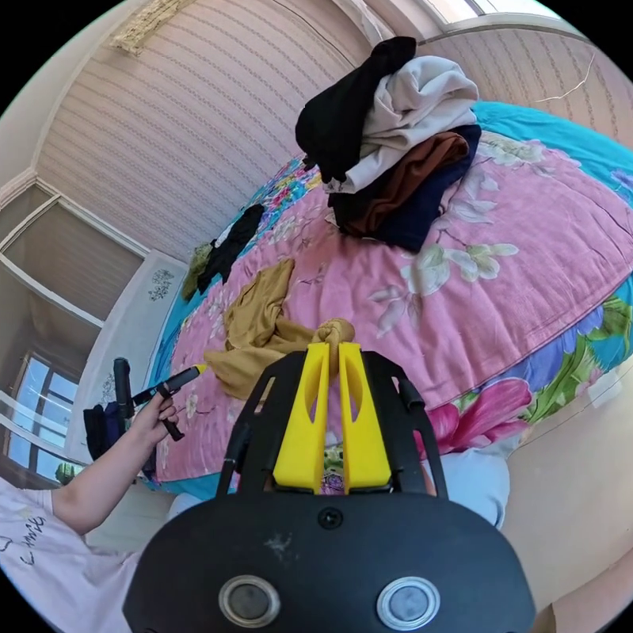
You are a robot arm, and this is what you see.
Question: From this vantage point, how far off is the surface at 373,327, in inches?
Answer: roughly 11.0 in

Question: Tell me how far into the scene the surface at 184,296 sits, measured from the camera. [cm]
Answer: roughly 135.2 cm

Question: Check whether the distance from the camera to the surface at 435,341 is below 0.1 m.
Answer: no

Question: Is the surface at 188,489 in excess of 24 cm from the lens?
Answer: yes

